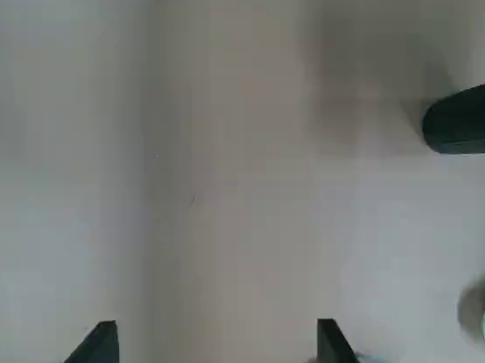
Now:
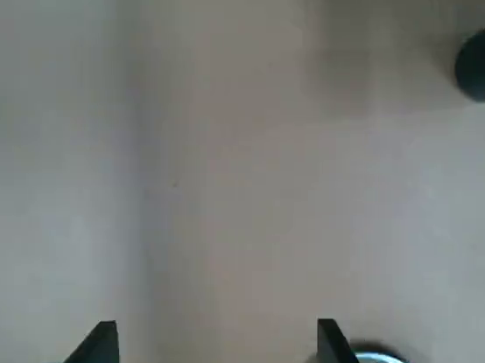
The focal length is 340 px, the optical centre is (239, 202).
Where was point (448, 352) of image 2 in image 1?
[411, 360]
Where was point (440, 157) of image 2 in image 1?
[410, 194]
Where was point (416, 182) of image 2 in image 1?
[390, 214]
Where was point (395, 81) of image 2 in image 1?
[376, 130]
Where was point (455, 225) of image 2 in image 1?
[420, 251]
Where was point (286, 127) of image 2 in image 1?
[285, 161]
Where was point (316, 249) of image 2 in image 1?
[305, 269]
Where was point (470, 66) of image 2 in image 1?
[436, 124]
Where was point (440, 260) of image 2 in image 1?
[407, 280]
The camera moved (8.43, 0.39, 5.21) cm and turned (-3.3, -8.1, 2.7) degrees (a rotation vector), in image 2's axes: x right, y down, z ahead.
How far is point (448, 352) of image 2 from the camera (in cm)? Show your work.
Match in image 1: (411, 360)
Lens distortion: small
With the camera's turn undone = (411, 360) rotated by (3.3, 8.1, -2.7) degrees = (479, 340)
Parallax in x = 479 − 448 = 31 px
Pixels from centre = 479 − 239 = 240 px
Depth = (focal length × move right − pixels from centre × move ahead) / parallax = (340 × 8.43 − 240 × 5.21) / 31 = (2866.2 − 1250.4) / 31 = 1615.8 / 31 = 52.1 cm
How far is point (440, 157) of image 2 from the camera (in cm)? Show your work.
Match in image 1: (410, 194)
Lens distortion: small
With the camera's turn undone = (410, 194) rotated by (3.3, 8.1, -2.7) degrees = (475, 163)
Parallax in x = 475 − 440 = 35 px
Pixels from centre = 475 − 239 = 236 px
Depth = (focal length × move right − pixels from centre × move ahead) / parallax = (340 × 8.43 − 236 × 5.21) / 35 = (2866.2 − 1229.56) / 35 = 1636.64 / 35 = 46.8 cm
